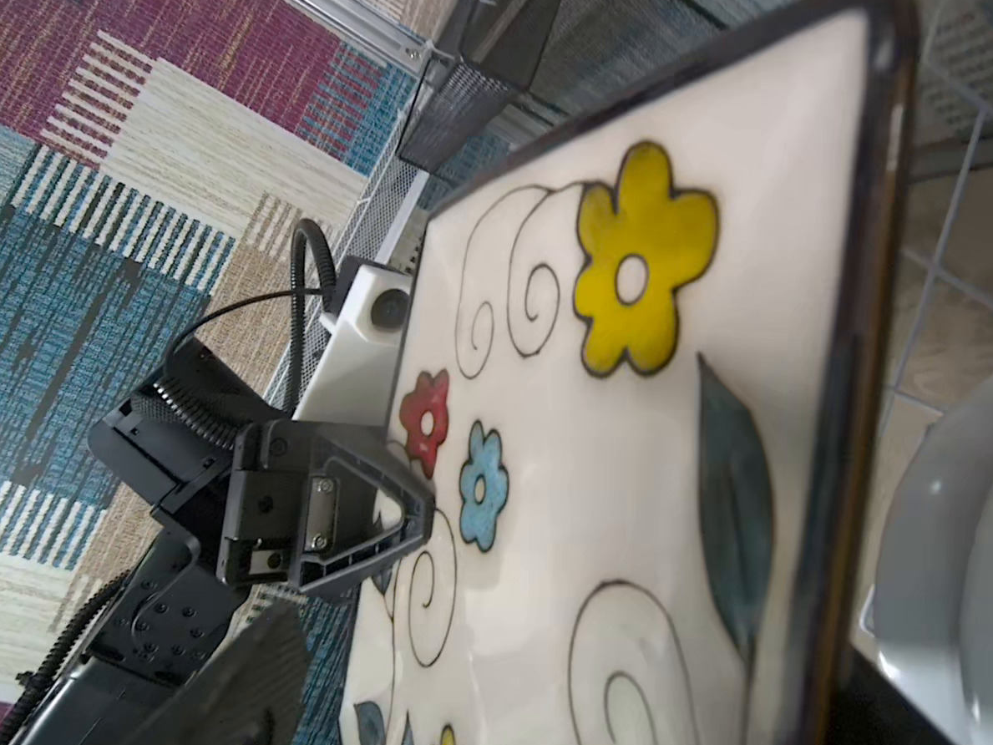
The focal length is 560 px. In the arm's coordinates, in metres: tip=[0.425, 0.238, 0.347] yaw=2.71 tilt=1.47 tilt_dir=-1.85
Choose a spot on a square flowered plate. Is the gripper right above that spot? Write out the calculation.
Square flowered plate: at (600, 645)
Spot straight below the gripper: (666, 682)
Offset right in the image: about -0.018 m
Offset up in the image: about 0.014 m
Image right, in the arm's axes = (cos(yaw), sin(yaw)) = (cos(2.71), sin(2.71)) = (-0.908, 0.418)
Image up, in the arm's axes = (-sin(yaw), cos(yaw)) = (-0.418, -0.908)
Move = offset right * image right + offset up * image up = -0.018 * (-0.908, 0.418) + 0.014 * (-0.418, -0.908) = (0.010, -0.020) m
Goal = tip + move = (0.425, 0.238) + (0.010, -0.020) = (0.435, 0.218) m
Length of the move = sqrt(0.010^2 + (-0.020)^2) = 0.022 m
Lined up (within 0.02 m)? 0.022 >= 0.02, so no
